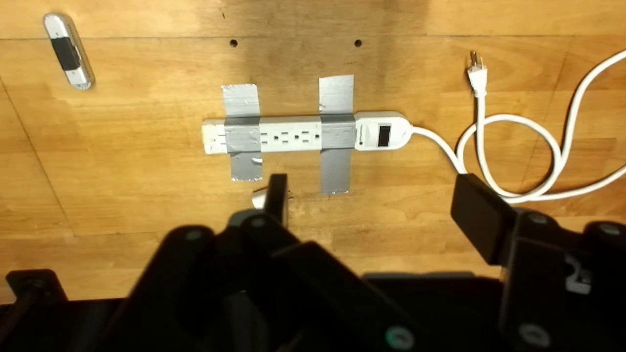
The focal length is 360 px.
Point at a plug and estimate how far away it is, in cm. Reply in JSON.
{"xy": [477, 71], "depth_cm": 48.0}
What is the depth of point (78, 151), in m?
0.526
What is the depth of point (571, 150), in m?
0.570
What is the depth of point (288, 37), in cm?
46.7
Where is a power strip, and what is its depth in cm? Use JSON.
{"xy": [290, 132], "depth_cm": 49.9}
